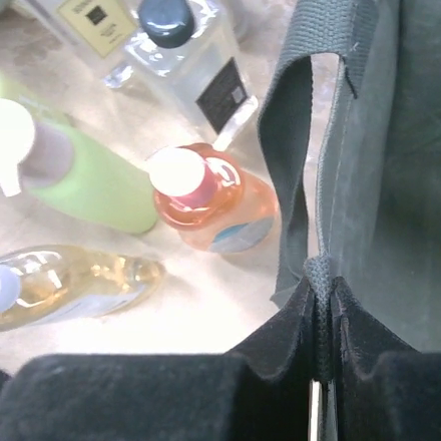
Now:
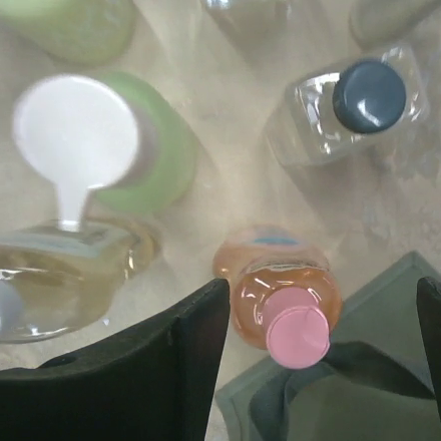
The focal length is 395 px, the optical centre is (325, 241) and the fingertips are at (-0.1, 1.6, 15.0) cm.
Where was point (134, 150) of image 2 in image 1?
[34, 138]
